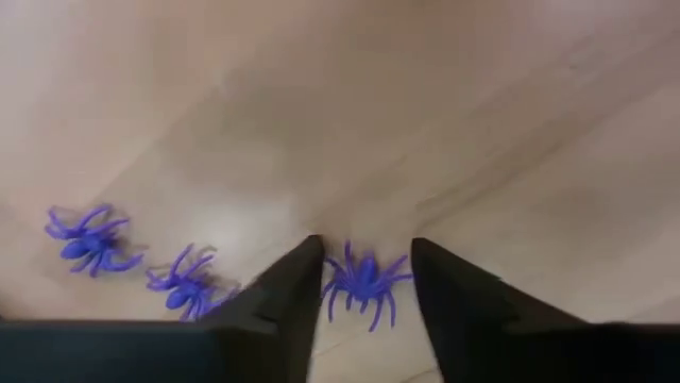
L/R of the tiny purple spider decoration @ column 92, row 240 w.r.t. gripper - Left
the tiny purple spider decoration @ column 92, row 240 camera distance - 4 inches
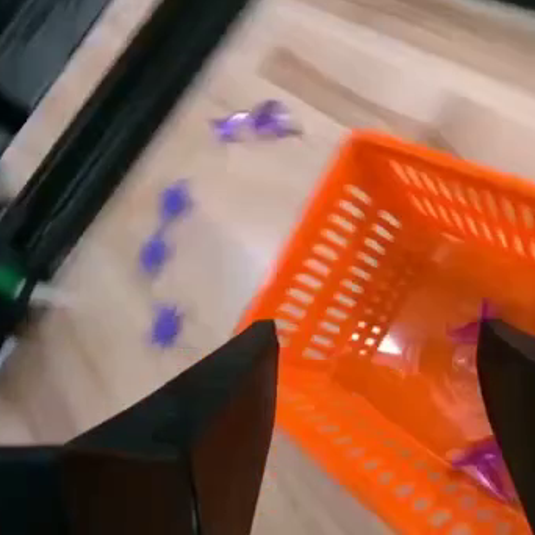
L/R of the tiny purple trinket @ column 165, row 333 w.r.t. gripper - Left
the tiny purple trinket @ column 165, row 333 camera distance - 12 inches
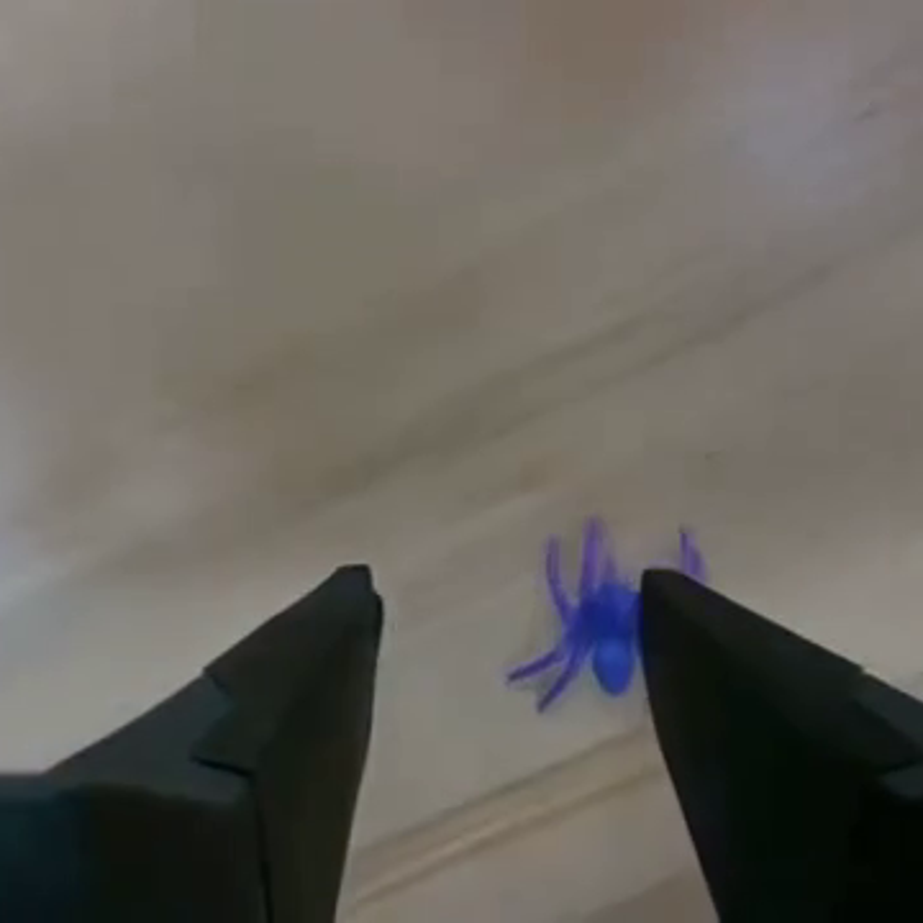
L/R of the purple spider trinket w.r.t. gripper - Right
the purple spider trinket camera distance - 5 inches
